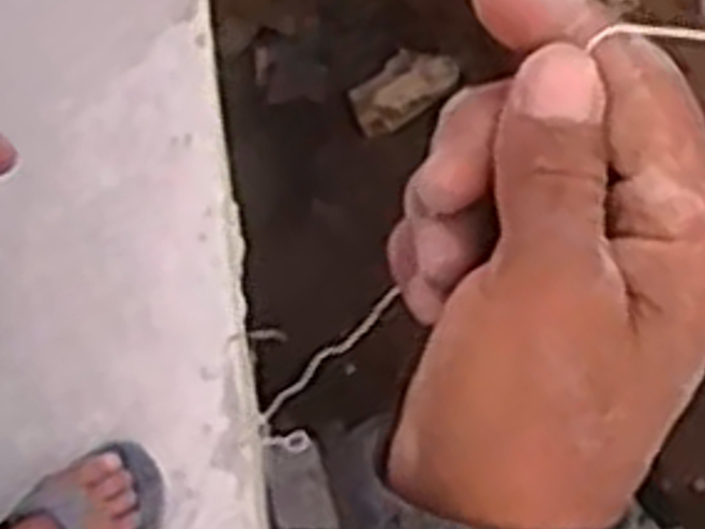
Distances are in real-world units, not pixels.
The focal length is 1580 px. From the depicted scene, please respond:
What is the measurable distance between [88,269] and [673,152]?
3.821ft

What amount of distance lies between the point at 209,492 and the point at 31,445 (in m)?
0.169

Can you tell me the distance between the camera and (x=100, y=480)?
4.521 feet

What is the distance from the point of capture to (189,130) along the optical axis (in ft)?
4.864

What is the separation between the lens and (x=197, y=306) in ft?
4.815

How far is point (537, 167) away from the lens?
34.1cm

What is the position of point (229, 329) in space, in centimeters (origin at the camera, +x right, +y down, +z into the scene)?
(-11.4, 6.0, 145.7)

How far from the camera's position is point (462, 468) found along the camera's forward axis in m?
0.331

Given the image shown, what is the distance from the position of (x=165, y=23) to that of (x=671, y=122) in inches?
47.86

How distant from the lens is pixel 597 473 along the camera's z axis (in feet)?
1.086

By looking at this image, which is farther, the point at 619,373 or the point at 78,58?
the point at 78,58

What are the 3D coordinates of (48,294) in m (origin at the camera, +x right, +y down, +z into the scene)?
(-0.283, 0.028, 1.456)

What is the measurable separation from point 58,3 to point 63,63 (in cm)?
6.5

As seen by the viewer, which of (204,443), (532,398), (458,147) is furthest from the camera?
(204,443)

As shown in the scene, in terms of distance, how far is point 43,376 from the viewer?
4.720 ft

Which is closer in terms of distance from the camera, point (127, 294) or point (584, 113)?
point (584, 113)

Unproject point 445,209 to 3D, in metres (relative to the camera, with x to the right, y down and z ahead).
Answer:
(0.021, -0.012, 0.357)

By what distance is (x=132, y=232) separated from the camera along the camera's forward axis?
1.475 metres

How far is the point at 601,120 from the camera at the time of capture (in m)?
0.349

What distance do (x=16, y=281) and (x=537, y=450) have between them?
1178mm

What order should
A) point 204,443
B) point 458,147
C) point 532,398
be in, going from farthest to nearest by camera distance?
point 204,443
point 458,147
point 532,398

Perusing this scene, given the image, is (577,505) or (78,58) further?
(78,58)

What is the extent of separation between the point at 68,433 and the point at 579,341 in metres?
1.156
